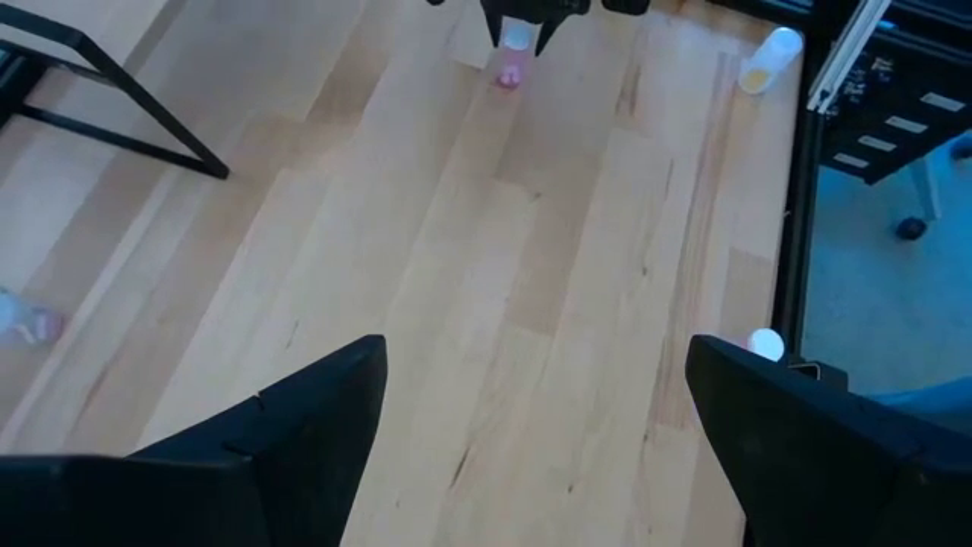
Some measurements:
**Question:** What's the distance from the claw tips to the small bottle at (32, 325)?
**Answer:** approx. 43.8 cm

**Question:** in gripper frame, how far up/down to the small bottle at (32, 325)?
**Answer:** 10.4 cm down

